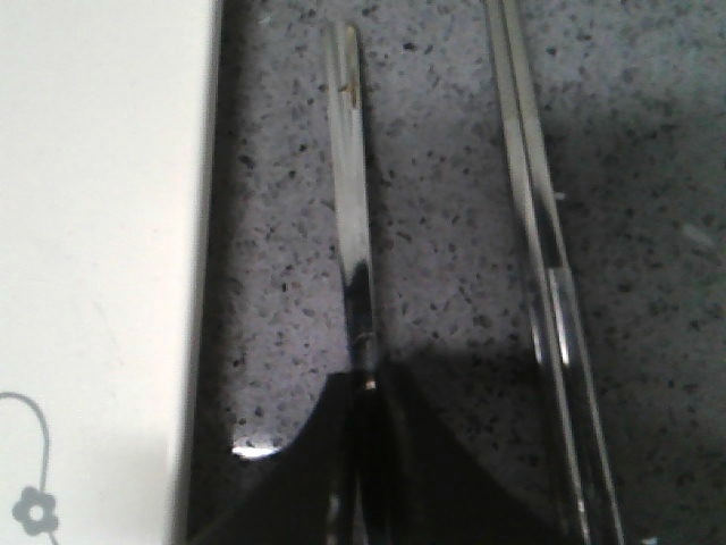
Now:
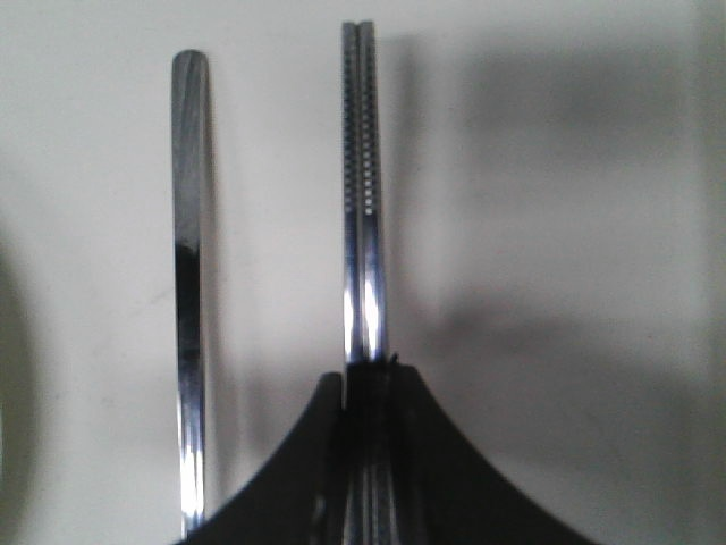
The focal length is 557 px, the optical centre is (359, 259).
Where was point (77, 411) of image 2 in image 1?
out of view
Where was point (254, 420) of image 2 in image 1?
out of view
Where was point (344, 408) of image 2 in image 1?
on the gripper
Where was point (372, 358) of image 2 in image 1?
moved
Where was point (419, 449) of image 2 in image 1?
on the gripper
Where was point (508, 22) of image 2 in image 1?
out of view
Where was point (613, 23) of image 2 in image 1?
out of view
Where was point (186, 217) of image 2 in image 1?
out of view
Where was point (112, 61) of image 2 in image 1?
out of view
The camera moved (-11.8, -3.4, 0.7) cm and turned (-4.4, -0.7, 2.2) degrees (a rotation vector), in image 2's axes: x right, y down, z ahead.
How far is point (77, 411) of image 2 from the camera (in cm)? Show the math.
In image 1: out of view, so can't triangulate
Depth ≈ 15.2 cm
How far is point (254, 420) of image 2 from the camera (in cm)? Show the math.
In image 1: out of view, so can't triangulate
Depth ≈ 14.6 cm
